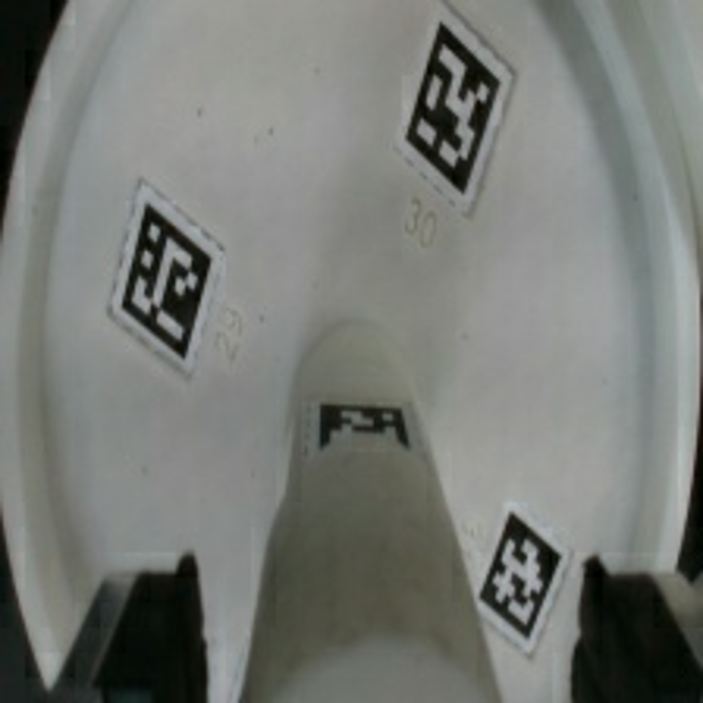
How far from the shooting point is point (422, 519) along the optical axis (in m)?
0.084

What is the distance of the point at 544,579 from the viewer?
0.168 meters

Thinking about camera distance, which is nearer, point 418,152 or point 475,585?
point 418,152

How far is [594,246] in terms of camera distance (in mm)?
151

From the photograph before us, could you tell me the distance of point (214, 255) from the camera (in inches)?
5.77

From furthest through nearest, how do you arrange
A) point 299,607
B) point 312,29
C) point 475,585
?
point 475,585 → point 312,29 → point 299,607

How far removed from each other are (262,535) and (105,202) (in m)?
0.073

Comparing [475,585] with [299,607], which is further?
[475,585]

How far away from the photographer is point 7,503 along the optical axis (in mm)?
143

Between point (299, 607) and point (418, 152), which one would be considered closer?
point (299, 607)

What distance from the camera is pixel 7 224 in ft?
0.437

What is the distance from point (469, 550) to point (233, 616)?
0.260ft

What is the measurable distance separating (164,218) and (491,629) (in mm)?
129

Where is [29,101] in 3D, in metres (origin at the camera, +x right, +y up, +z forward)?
(-0.093, 0.039, 0.141)

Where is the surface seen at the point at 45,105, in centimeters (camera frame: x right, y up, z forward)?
(-8.2, 3.6, 13.1)

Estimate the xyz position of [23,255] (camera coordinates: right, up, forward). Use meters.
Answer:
(-0.091, 0.014, 0.136)

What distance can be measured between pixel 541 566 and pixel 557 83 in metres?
0.088

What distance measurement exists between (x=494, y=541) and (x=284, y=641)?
0.113m

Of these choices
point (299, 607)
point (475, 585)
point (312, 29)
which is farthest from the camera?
point (475, 585)

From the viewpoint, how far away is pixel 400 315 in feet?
0.498

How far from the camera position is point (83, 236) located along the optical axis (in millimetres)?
144

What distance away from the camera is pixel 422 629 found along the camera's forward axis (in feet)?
0.209

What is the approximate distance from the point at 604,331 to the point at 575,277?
14 mm
